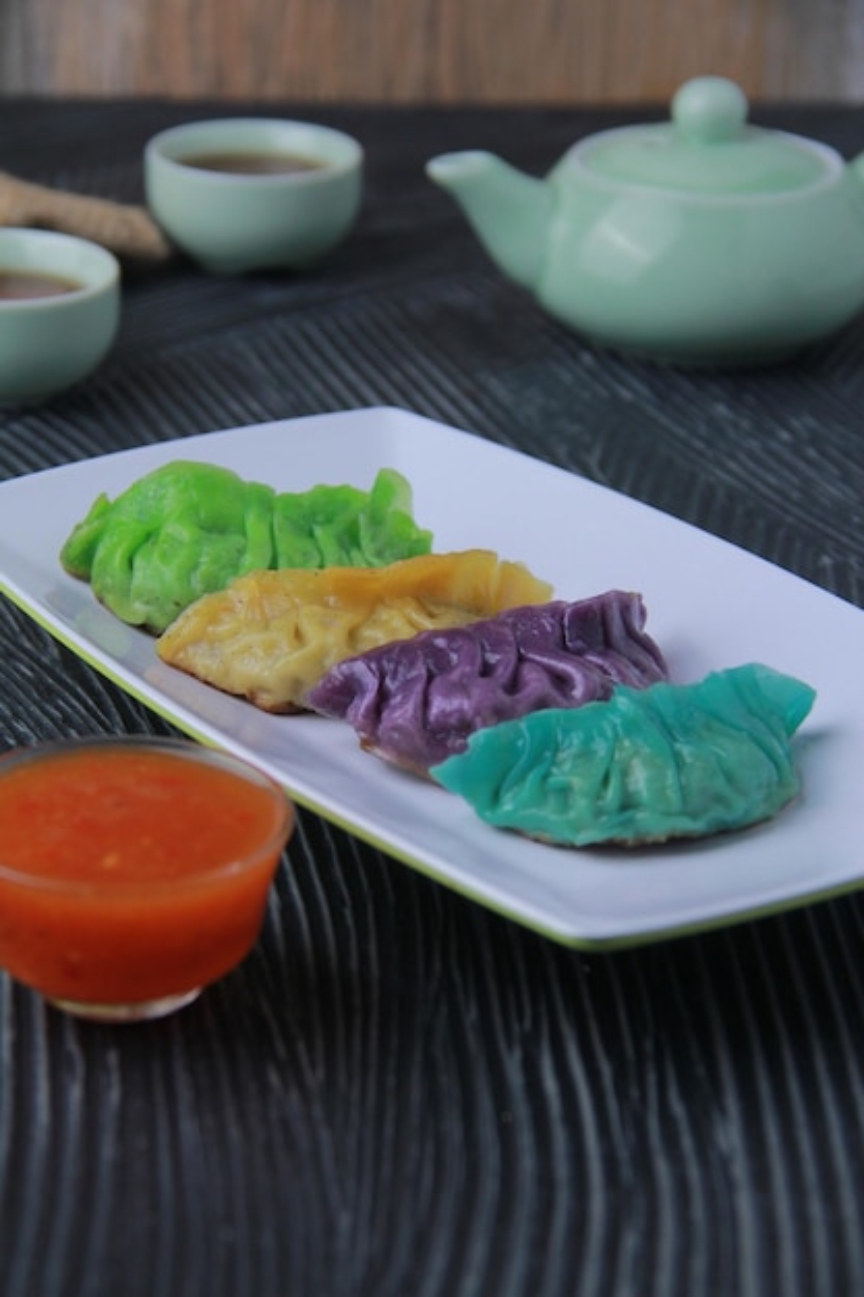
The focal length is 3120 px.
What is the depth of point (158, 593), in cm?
69.5
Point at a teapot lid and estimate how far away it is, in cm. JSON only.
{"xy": [707, 148], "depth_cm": 87.0}
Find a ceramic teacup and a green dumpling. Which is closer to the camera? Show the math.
Ceramic teacup: pixel (253, 191), depth: about 93.0 cm
Green dumpling: pixel (639, 763), depth: about 62.2 cm
Compare the depths: 62.2 < 93.0
Closer: green dumpling
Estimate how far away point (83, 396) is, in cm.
86.8
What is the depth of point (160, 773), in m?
0.60
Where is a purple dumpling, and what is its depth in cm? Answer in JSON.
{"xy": [487, 674], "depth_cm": 66.1}
